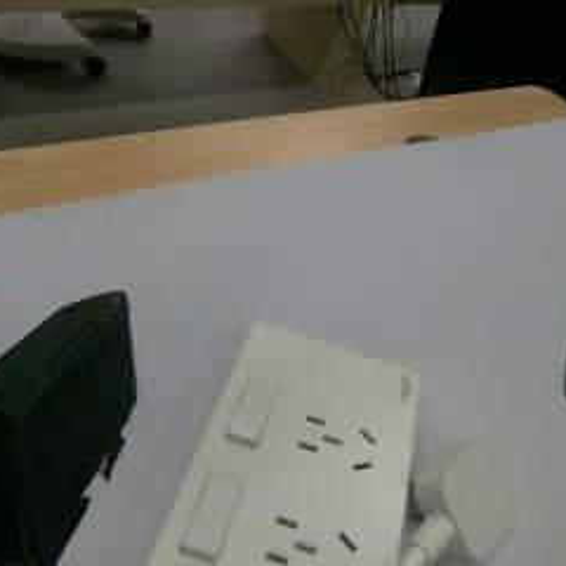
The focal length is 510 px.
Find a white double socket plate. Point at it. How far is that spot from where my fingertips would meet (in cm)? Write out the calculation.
Where the fingertips would meet: pixel (341, 317), depth ~ 11.4 cm
White double socket plate: pixel (300, 461), depth ~ 20.6 cm
Forward = object depth - fingertip depth = 20.6 - 11.4 = 9.2 cm
Right of the fingertips ~ -0.8 cm
Down from the fingertips ~ 6.4 cm
Total distance = sqrt(forward**2 + right**2 + down**2) = sqrt(9.2**2 + (-0.8)**2 + 6.4**2) = 11.2 cm
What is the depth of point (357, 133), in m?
0.476
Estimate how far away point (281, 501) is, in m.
0.194
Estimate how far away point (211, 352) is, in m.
0.264
